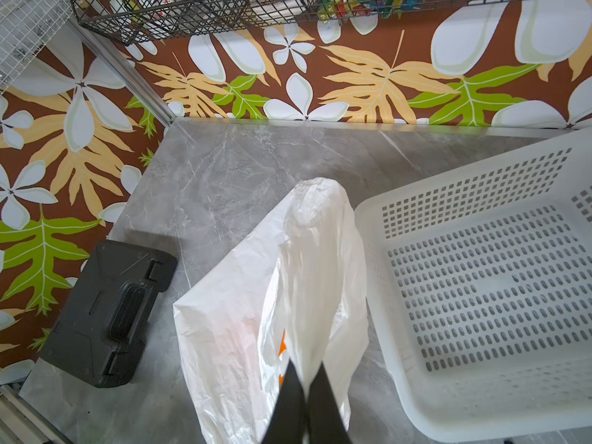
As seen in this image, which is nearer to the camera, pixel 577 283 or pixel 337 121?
pixel 577 283

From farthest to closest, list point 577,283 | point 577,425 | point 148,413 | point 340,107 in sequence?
1. point 340,107
2. point 148,413
3. point 577,283
4. point 577,425

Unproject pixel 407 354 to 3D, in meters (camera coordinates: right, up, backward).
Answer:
(0.146, -0.161, -0.321)

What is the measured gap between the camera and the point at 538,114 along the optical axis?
42.4cm

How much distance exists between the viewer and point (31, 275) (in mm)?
582

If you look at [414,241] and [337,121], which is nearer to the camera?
[414,241]

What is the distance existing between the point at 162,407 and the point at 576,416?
554 mm

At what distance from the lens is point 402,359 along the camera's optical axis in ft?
0.928

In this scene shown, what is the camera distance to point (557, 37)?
1.081 feet

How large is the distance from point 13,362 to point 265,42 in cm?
85.3

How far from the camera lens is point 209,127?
71.0 cm

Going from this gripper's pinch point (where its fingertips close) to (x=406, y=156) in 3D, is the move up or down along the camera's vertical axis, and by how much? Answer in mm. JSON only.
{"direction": "up", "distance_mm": 170}

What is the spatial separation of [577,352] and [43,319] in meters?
1.010

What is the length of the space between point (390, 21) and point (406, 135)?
191 mm

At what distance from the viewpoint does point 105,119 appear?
66.6cm

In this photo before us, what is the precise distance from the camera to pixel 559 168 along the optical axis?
1.096 ft

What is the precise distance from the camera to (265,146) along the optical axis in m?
0.612

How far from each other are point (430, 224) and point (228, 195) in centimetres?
42.4

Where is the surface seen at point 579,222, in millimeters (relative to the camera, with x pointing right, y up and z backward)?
(407, 0, -345)

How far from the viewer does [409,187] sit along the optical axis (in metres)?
0.346

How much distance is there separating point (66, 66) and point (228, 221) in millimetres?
496

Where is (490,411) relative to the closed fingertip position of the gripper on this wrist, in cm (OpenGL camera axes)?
(19.2, -12.7, -14.8)

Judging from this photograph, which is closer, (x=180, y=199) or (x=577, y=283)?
(x=577, y=283)

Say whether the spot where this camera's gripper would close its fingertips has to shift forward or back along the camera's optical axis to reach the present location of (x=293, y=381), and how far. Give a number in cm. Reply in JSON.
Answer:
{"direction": "back", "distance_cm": 2.0}

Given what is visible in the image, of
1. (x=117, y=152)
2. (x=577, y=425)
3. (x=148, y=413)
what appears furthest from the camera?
(x=117, y=152)

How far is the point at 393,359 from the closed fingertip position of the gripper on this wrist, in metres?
0.230

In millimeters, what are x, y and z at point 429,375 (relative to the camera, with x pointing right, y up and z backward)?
(185, -198, -339)
